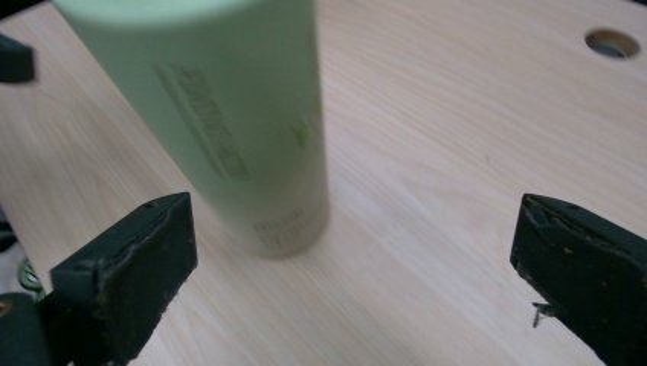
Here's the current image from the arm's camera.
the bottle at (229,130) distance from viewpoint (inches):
5
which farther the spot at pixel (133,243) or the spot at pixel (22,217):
spot at pixel (22,217)
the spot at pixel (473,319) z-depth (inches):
8
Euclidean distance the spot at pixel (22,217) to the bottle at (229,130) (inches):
10
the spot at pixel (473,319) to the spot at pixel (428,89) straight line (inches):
8
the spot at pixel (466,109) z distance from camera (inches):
12
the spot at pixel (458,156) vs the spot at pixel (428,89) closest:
spot at pixel (458,156)
